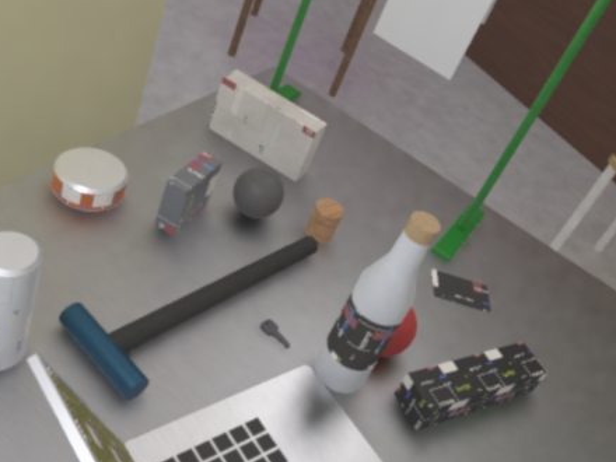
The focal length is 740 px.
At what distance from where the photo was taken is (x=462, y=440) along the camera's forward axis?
825 mm

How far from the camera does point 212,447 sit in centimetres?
70.3

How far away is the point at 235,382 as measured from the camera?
781mm

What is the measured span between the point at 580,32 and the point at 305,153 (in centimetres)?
39.5

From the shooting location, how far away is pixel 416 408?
2.656 ft

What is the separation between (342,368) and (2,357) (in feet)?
1.082

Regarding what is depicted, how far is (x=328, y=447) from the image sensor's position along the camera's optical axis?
0.746 m

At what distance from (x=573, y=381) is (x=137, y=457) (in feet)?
1.870

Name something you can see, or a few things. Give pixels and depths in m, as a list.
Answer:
- can (0, 300): 0.636 m
- box (468, 384): 0.835 m
- cylinder (324, 220): 0.966 m

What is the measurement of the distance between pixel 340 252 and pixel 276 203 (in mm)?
112

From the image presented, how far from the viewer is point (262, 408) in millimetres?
754

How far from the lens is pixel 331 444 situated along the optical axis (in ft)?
2.460

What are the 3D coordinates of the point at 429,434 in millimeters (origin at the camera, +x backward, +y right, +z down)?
(-816, 133, 222)

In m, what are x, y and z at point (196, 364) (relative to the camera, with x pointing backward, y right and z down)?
(-0.782, -0.114, 0.138)

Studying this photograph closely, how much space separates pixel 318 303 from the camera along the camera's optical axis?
35.71 inches
